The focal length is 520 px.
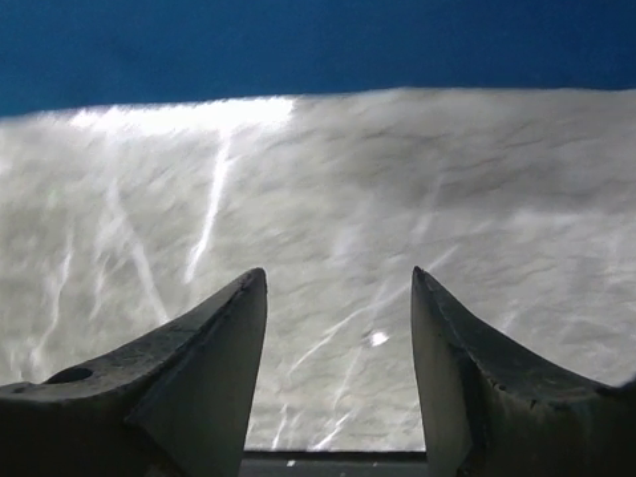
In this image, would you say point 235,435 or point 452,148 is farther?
point 452,148

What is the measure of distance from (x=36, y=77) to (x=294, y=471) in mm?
213

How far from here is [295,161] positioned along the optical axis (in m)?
0.185

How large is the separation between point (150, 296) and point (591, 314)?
0.595 feet

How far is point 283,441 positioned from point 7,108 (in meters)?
0.188

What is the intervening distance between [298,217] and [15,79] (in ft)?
0.351

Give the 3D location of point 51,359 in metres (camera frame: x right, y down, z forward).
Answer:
(-0.123, 0.056, 0.251)

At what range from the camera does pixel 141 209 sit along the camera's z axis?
203mm

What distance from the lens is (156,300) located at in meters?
0.226

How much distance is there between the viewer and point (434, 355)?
0.103m

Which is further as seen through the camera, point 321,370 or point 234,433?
point 321,370

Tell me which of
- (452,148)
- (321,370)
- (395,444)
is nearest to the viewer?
(452,148)

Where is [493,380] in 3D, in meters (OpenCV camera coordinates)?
(0.025, 0.020, 0.072)

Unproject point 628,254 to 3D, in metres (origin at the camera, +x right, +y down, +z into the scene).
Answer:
(0.117, 0.006, 0.188)

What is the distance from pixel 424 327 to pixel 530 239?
9.0 cm

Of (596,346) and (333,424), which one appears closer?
(596,346)

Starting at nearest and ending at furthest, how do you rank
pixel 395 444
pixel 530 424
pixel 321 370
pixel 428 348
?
pixel 530 424 → pixel 428 348 → pixel 321 370 → pixel 395 444

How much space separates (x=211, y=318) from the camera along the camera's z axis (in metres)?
0.109

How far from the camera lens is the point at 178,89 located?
0.177 meters

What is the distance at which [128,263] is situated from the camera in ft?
0.714

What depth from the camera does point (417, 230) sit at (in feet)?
0.635

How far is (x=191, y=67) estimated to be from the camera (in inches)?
6.78

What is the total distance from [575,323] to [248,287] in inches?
5.72
